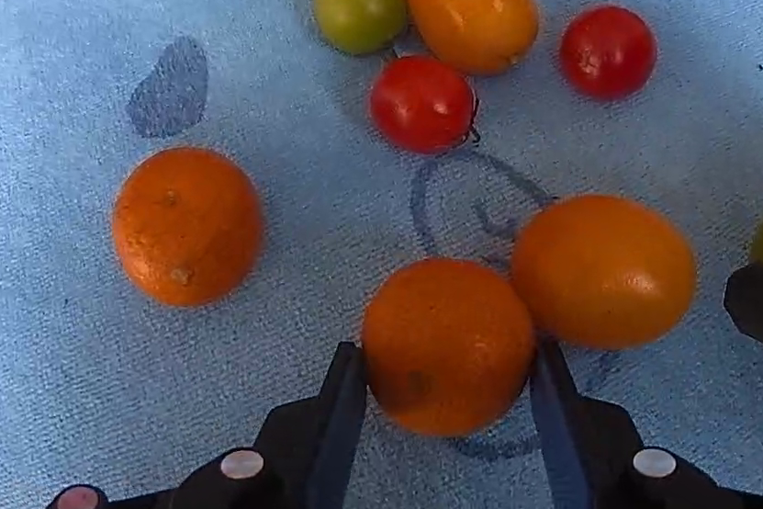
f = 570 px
the orange fruit @ (445, 329) breadth - 36 mm.
